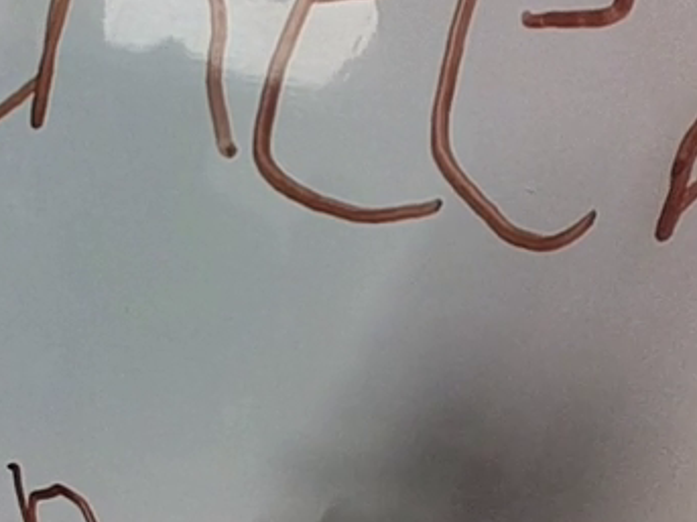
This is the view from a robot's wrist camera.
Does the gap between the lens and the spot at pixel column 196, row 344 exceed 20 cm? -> No.
